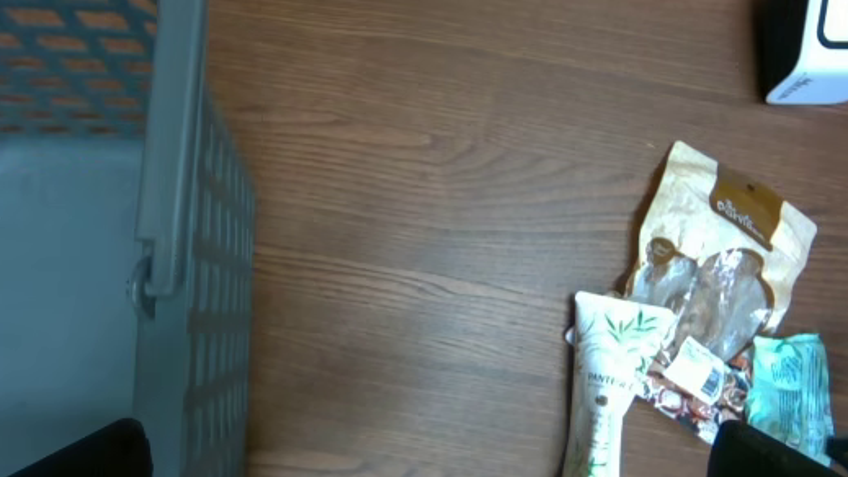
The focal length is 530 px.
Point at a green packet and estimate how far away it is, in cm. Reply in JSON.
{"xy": [786, 405], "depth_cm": 43.9}
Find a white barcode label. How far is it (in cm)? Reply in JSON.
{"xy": [696, 370], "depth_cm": 44.4}
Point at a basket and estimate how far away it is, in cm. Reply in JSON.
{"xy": [75, 201], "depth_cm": 42.0}
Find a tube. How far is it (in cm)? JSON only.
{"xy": [623, 327], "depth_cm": 44.2}
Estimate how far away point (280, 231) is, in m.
0.463
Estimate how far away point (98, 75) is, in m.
0.325
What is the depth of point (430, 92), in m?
0.483
